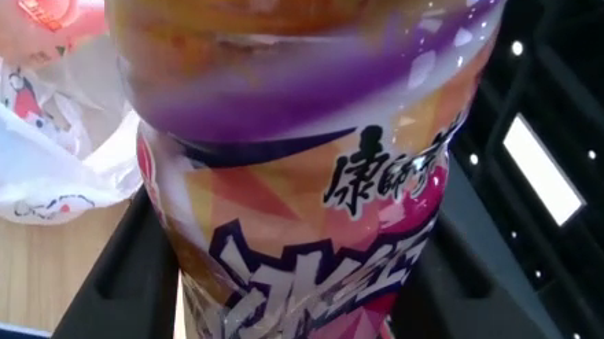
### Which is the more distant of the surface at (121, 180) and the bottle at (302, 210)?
The surface at (121, 180)

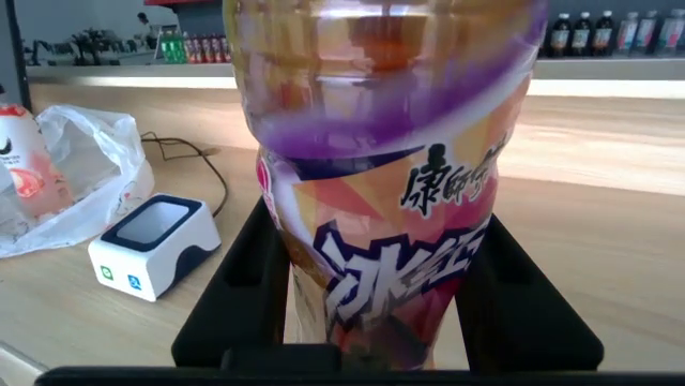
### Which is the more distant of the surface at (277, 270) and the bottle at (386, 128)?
The surface at (277, 270)

